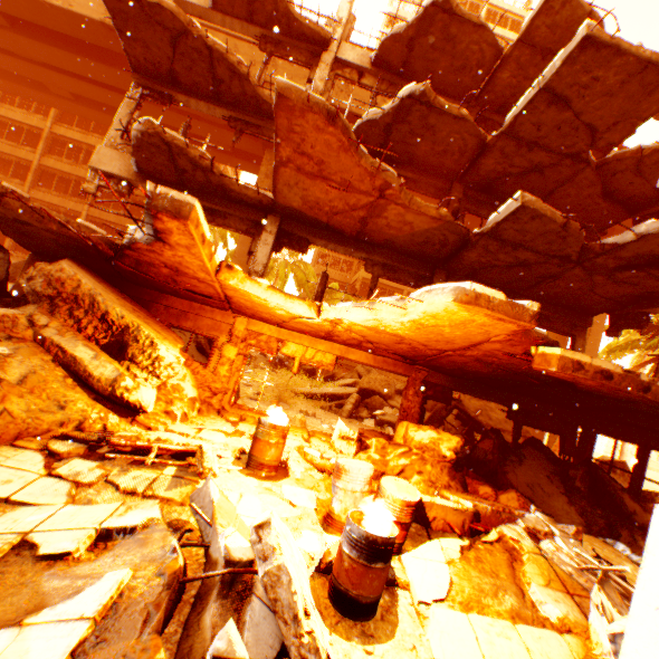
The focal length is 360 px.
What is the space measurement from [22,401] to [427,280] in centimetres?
938

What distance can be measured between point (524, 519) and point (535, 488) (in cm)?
230

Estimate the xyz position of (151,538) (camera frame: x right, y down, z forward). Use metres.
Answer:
(-1.55, 1.82, 3.09)

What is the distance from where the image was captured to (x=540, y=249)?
8.32m

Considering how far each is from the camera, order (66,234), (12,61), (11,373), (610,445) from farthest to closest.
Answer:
(610,445) → (12,61) → (66,234) → (11,373)

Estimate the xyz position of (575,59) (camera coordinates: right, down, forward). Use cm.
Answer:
(484, -529, 709)

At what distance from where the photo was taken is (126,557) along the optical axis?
2828mm

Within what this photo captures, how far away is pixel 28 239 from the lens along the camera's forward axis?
7.88 meters

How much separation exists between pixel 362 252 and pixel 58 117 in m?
36.7

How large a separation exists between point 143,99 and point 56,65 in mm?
19965

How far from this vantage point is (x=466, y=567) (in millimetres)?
4461

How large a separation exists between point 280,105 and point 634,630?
7631 millimetres

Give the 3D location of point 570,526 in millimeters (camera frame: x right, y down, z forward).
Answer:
(3941, 3231, 5809)

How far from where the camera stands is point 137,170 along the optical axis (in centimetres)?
956

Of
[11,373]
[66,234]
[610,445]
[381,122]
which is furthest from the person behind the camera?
[610,445]

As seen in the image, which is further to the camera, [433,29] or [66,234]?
[433,29]

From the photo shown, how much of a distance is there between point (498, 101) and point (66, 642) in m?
14.8

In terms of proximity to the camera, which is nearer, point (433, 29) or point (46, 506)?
point (46, 506)

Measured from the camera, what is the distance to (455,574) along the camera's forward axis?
4301 millimetres

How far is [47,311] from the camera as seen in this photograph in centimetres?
627

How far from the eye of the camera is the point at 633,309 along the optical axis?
31.8ft

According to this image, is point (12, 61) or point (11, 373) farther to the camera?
point (12, 61)

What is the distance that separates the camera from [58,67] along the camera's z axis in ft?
75.4
